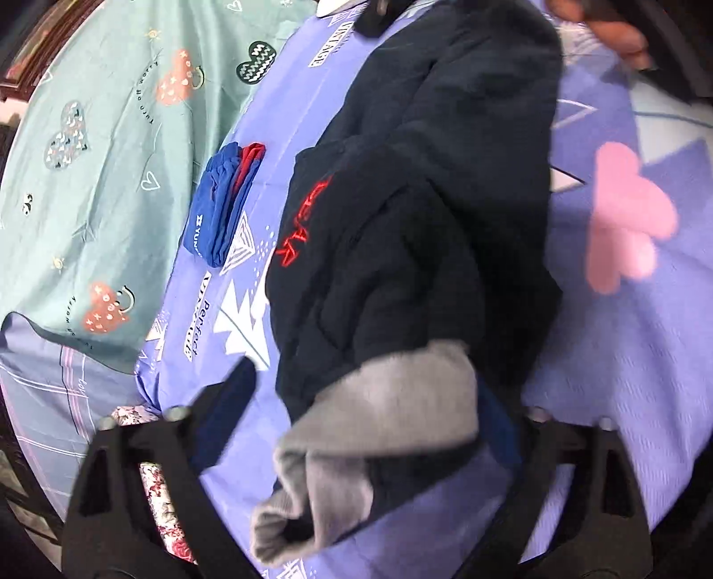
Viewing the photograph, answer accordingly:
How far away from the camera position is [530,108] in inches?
5.15

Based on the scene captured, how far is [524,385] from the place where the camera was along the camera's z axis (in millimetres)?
106

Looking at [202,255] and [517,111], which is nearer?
[517,111]

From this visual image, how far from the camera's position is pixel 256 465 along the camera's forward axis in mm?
258

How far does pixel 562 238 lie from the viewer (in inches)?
4.14

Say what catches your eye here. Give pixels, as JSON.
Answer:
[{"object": "pants", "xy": [424, 201]}]

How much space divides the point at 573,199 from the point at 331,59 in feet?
1.63

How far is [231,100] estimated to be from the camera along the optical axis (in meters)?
0.52

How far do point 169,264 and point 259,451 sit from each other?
0.52 meters

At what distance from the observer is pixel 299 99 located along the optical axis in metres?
0.40

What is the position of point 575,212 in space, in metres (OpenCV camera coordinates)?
(0.108, -0.035, 0.100)

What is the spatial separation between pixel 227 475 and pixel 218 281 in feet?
1.00

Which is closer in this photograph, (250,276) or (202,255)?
(250,276)

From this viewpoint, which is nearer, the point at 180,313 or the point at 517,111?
the point at 517,111

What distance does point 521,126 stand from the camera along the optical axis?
136 mm

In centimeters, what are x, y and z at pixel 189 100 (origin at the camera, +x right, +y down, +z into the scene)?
(-38.8, -42.4, 44.2)

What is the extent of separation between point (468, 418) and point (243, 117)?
66.9 centimetres

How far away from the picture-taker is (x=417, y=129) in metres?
0.20
